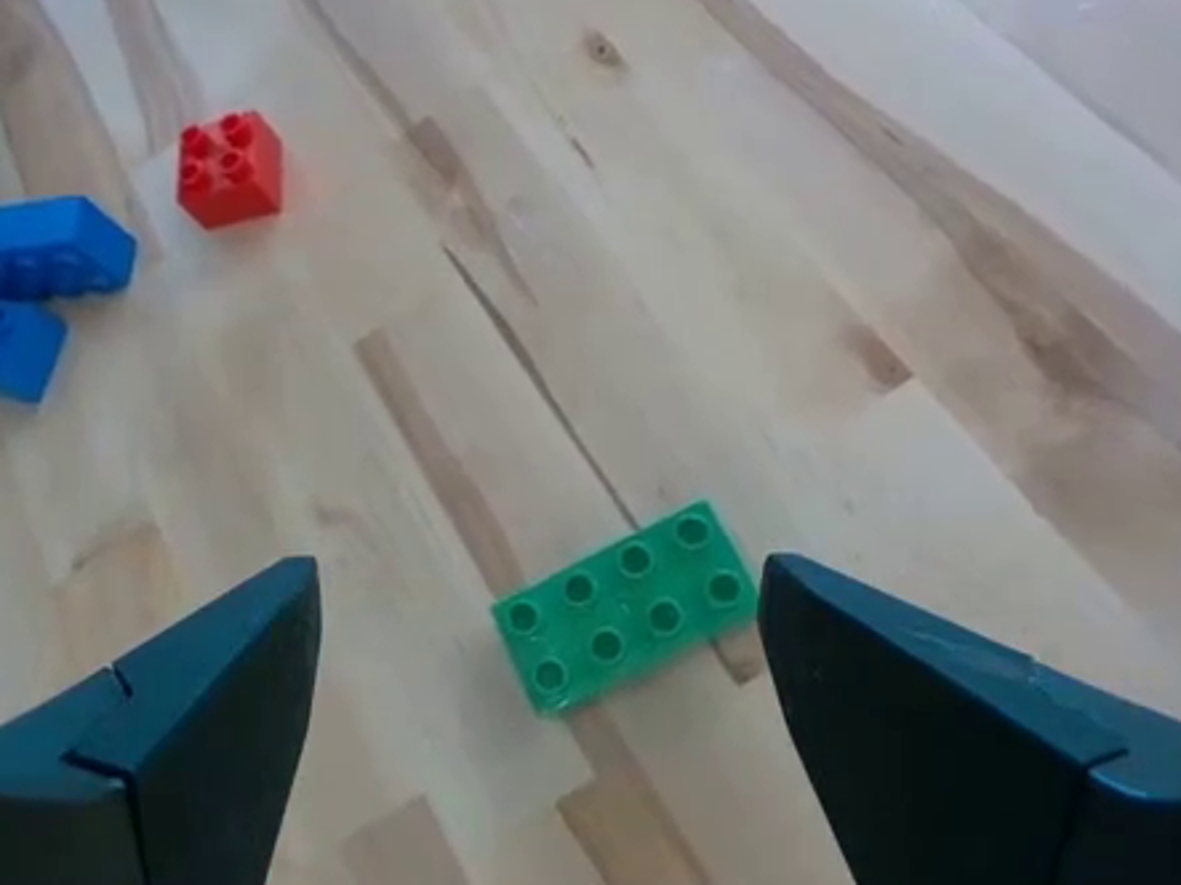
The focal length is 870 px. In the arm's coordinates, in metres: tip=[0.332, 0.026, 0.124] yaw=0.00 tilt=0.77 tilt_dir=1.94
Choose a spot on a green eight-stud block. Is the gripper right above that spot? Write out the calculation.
Green eight-stud block: at (638, 603)
Where the gripper would land: (689, 689)
Error right in the image ~ -0.008 m
Error up in the image ~ 0.020 m
Image right, in the arm's axes = (cos(yaw), sin(yaw)) = (cos(0.00), sin(0.00)) = (1.000, 0.000)
Image up, in the arm's axes = (-sin(yaw), cos(yaw)) = (0.000, 1.000)
Move = error right * image right + error up * image up = -0.008 * (1.000, 0.000) + 0.020 * (0.000, 1.000) = (-0.008, 0.020) m
Goal = tip + move = (0.332, 0.026) + (-0.008, 0.020) = (0.324, 0.046) m
Length of the move = sqrt((-0.008)**2 + 0.020**2) = 0.022 m
Lined up (within 0.02 m)? 0.022 >= 0.02, so no
